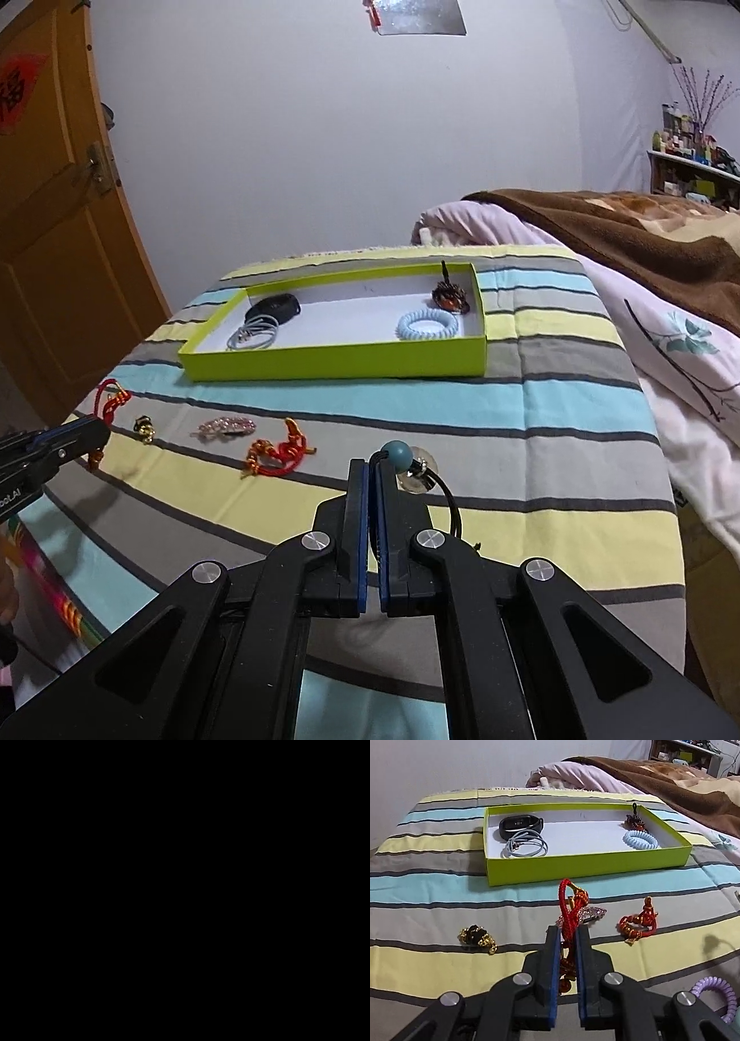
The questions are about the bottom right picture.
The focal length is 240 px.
The green tray at column 589, row 868 has a depth from the camera of 264 mm.
As for point column 532, row 781 and the bed at column 424, row 884, the farther away is point column 532, row 781.
The scene depth at point column 568, row 799 is 463 mm.
From where the picture was taken, point column 691, row 890 is about 270 mm away.
Seen from the camera, point column 641, row 793 lies at a depth of 626 mm.
In camera coordinates, point column 726, row 893 has a depth of 268 mm.
Point column 692, row 898 lies at roughly 258 mm from the camera.
In this image, the depth of point column 665, row 754 is roughly 2039 mm.
